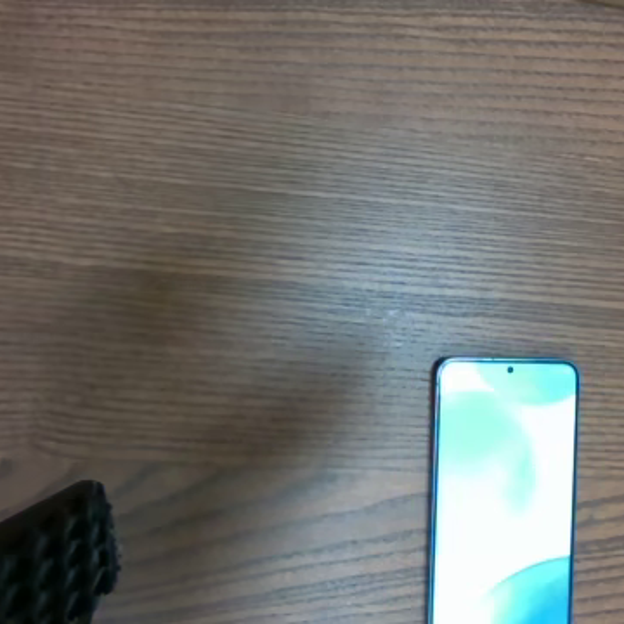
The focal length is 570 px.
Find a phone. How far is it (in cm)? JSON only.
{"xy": [505, 404], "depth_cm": 28.0}
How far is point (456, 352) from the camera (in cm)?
28.6
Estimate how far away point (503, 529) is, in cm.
28.0
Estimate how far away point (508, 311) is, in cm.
29.0
